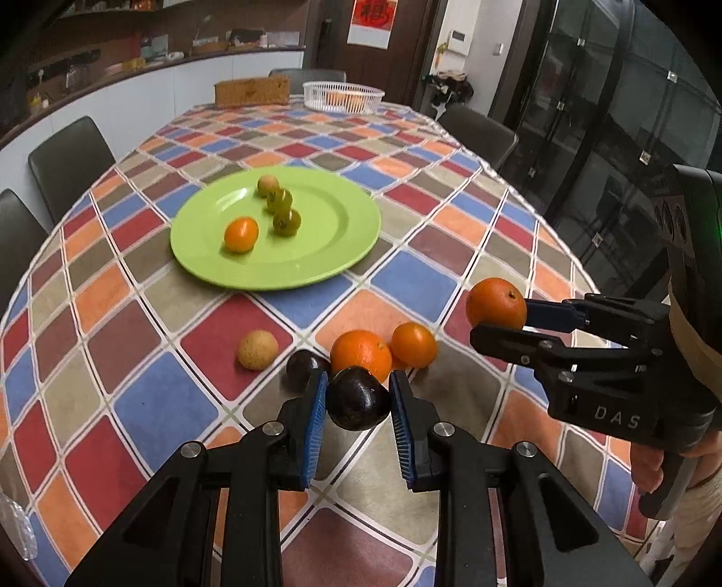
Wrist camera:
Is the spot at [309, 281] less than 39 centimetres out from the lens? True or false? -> true
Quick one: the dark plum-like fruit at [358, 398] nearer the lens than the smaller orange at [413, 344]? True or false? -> true
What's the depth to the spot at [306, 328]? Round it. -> ~21 centimetres
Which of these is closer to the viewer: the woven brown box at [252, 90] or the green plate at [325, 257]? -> the green plate
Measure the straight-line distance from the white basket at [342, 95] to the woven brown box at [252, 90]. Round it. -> ~31 centimetres
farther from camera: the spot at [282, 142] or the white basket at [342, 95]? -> the white basket at [342, 95]
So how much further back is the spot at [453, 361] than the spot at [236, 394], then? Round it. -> ~4 centimetres
